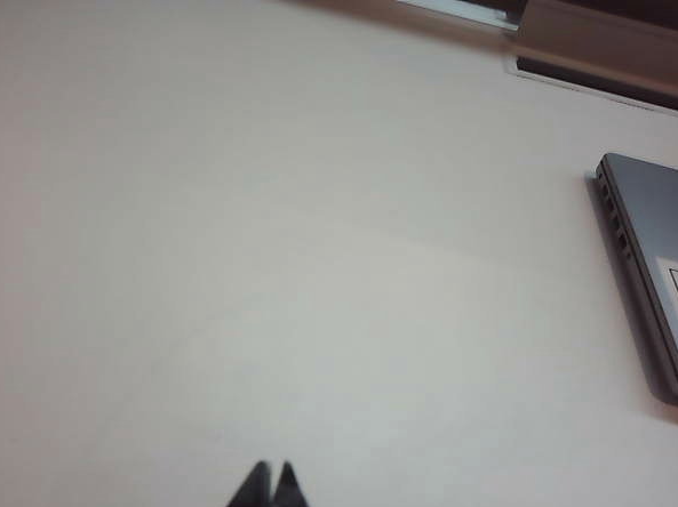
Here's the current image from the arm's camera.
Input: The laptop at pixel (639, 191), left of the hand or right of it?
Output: right
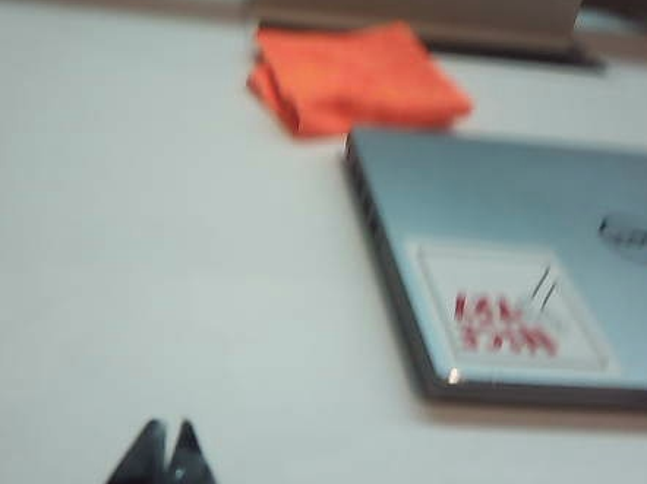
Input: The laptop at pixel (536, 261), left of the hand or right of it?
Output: right
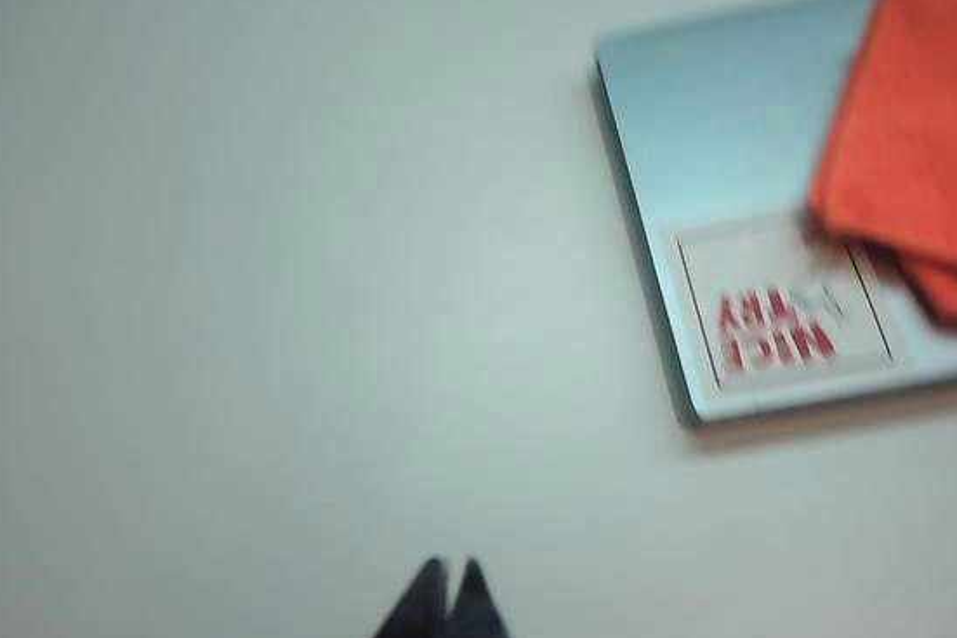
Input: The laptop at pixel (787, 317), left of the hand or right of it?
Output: right
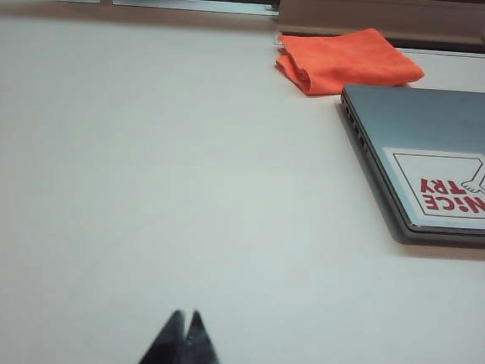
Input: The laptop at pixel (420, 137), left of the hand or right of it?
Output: right
